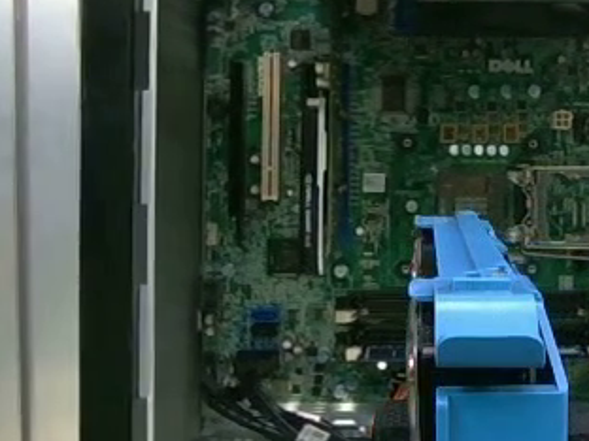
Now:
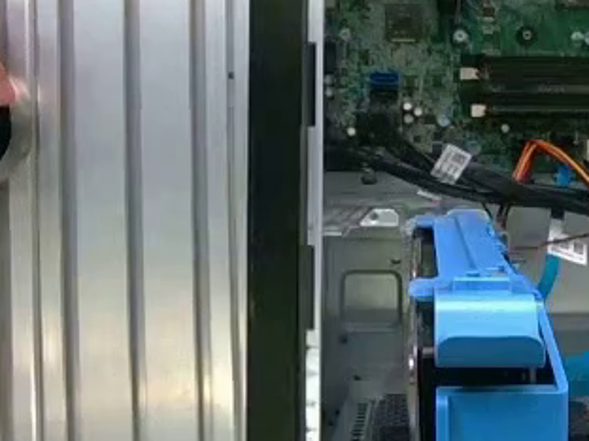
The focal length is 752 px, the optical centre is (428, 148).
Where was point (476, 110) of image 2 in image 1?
[351, 353]
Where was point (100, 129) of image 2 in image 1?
out of view
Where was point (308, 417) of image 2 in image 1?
out of view
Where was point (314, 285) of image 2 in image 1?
out of view
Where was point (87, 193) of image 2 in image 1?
out of view
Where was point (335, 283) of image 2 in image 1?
out of view
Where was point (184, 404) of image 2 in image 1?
out of view
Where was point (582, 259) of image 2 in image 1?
out of view
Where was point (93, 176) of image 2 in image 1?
out of view
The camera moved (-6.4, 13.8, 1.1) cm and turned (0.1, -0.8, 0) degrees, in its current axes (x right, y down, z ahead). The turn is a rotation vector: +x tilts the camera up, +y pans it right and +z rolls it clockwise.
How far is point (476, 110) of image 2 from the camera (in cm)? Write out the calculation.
In image 1: (351, 353)
Lens distortion: small
Without the rotation = (351, 353) rotated by (-0.1, 0.8, 0) degrees = (362, 354)
Parallax in y = 354 − 110 = 244 px
Pixels from centre = 354 − 148 = 206 px
Depth = (focal length × move down − pixels from centre × move ahead) / parallax = (752 × 13.8 − 206 × 1.1) / 244 = (10377.6 − 226.6) / 244 = 10151 / 244 = 41.6 cm
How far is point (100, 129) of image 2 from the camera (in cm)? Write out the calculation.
In image 1: out of view, so can't triangulate
Estimated depth ≈ 45.0 cm
